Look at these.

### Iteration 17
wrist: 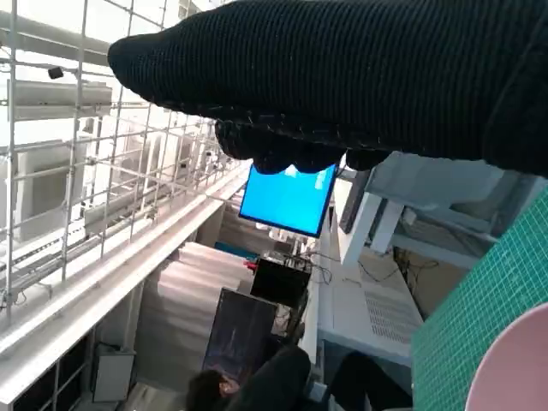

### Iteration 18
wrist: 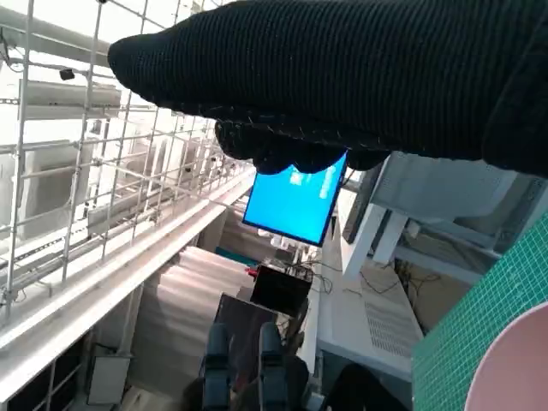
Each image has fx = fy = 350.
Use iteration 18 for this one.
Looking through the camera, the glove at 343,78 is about 62 millimetres away.
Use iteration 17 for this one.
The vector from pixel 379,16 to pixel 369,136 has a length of 21 millimetres.
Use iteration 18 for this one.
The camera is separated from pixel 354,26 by 61 millimetres.
